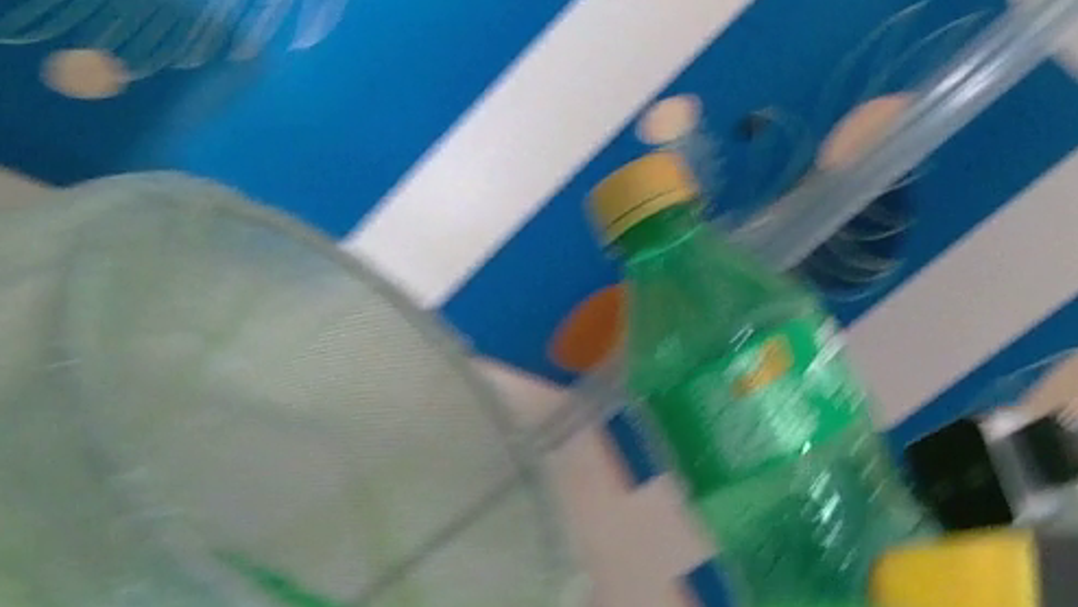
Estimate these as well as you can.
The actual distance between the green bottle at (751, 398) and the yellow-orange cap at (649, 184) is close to 6.9 cm.
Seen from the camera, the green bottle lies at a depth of 22.1 cm.
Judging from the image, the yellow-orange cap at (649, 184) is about 3.1 cm long.
